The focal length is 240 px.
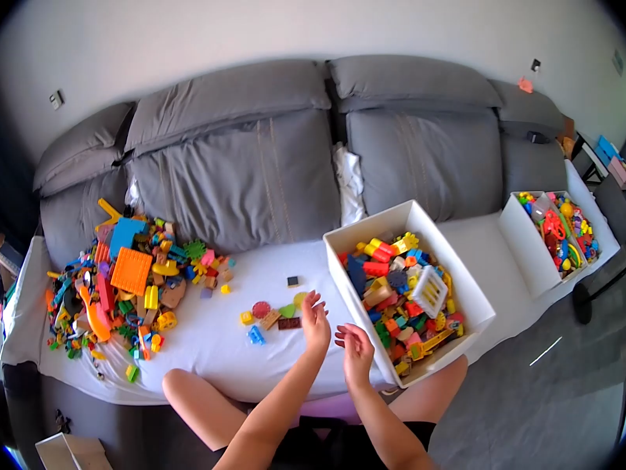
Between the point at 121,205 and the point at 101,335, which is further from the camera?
the point at 121,205

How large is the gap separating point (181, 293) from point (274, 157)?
0.511m

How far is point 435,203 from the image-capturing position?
75.1 centimetres

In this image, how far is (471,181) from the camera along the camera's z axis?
0.767 meters

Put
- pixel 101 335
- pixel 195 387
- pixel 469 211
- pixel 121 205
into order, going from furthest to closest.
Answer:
pixel 469 211, pixel 121 205, pixel 101 335, pixel 195 387

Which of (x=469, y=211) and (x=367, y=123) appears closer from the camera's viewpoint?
(x=367, y=123)

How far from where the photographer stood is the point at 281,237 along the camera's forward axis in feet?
2.462

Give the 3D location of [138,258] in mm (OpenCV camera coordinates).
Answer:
(-554, 75, 619)

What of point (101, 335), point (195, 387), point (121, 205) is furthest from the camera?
point (121, 205)

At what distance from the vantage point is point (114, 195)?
68.7 centimetres

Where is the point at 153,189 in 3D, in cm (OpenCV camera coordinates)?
(-54.5, -15.5, 68.4)

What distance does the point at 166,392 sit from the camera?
0.423 m

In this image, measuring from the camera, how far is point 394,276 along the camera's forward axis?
0.572 m

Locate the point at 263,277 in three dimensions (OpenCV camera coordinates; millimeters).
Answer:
(-153, 131, 728)

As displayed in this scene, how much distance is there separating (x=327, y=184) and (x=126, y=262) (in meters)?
0.699

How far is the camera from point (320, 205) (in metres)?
0.728

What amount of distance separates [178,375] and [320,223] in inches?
23.54

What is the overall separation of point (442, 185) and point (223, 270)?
78.4 cm

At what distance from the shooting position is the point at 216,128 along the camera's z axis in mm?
698

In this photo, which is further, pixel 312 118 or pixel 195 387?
pixel 312 118

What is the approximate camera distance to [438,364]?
15.77 inches

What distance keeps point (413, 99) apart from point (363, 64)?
8.25 inches

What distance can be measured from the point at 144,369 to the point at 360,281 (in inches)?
28.63
